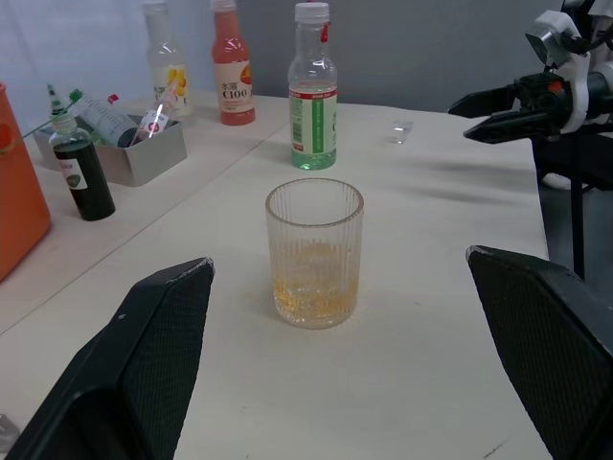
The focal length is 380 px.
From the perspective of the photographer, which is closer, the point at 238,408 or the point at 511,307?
the point at 511,307

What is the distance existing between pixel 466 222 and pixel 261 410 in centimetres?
28.2

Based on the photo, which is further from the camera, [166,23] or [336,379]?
[166,23]

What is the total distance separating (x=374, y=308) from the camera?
303 mm

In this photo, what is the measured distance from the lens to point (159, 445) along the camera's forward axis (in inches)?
2.58

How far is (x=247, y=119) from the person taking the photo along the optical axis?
668mm

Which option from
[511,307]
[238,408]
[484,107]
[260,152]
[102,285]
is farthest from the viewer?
[260,152]

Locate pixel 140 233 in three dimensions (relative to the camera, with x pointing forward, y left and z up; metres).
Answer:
(0.403, 0.177, -0.004)

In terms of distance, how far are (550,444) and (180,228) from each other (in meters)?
0.387

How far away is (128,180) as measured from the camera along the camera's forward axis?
0.482 m

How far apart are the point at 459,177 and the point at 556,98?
5.35 inches

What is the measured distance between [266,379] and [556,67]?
40.9cm

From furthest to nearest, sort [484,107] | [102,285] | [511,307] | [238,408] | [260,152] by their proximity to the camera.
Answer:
[260,152]
[484,107]
[102,285]
[238,408]
[511,307]

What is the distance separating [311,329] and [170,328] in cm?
22.4

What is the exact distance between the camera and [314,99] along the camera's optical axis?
46.5 centimetres

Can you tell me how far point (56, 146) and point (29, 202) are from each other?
6.2cm

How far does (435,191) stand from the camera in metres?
0.453

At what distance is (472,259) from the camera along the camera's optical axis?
0.094 meters

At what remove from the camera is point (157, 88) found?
2.030 ft

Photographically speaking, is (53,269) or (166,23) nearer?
(53,269)

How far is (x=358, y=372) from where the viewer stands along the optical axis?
25.5 centimetres

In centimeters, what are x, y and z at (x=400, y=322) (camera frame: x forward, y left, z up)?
(29.0, -7.3, -7.1)

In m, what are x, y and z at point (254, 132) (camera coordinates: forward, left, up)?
(0.638, 0.087, 0.164)
